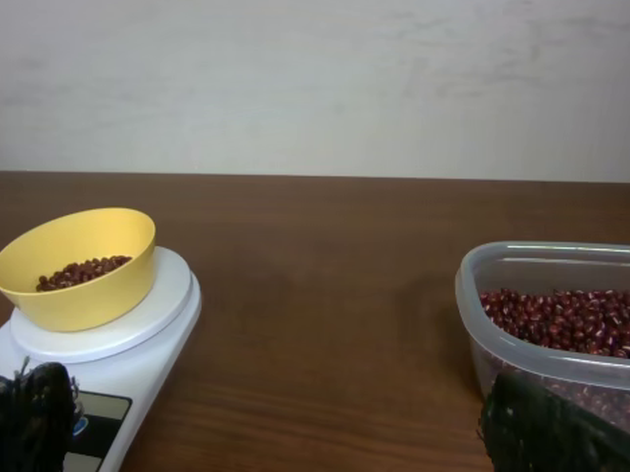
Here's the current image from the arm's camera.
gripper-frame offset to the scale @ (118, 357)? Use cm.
left 11.9 centimetres, down 14.1 centimetres and forward 17.2 centimetres

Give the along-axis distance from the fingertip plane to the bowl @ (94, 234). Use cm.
~27.3 centimetres

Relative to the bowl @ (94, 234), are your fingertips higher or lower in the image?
lower

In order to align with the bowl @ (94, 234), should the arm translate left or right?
left

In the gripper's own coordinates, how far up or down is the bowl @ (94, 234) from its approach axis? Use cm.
down 9.2 centimetres

